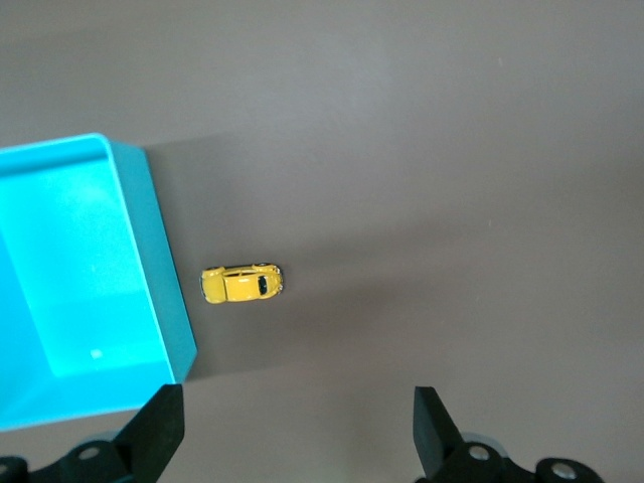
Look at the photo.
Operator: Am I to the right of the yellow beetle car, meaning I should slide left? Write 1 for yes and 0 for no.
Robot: 1
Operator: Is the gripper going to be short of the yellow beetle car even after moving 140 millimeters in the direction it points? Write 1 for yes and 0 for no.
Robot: 1
